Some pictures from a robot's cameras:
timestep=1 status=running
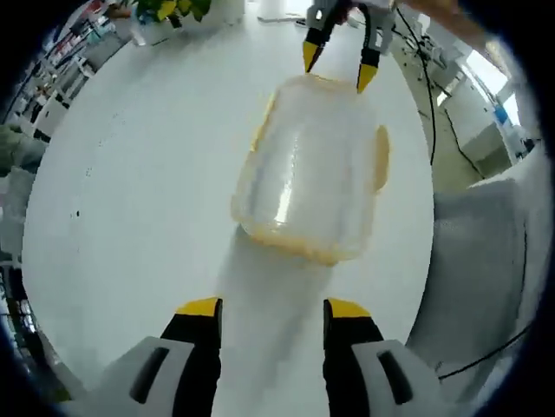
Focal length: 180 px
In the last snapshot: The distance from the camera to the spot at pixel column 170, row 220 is 19.5 cm.
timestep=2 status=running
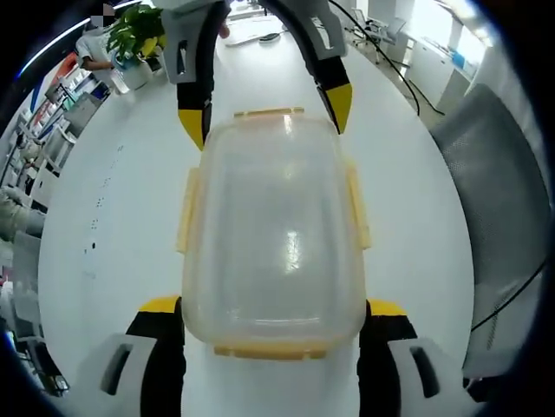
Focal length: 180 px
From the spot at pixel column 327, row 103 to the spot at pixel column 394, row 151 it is 15.8 cm.
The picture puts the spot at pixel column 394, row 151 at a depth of 20.3 cm.
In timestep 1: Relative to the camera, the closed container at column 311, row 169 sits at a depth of 21.4 cm.
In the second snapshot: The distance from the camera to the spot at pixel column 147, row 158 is 24.0 cm.
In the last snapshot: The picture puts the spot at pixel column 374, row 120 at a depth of 22.6 cm.
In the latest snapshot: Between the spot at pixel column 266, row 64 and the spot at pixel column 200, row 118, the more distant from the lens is the spot at pixel column 266, row 64.
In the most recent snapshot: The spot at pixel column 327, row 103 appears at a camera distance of 11.0 cm.
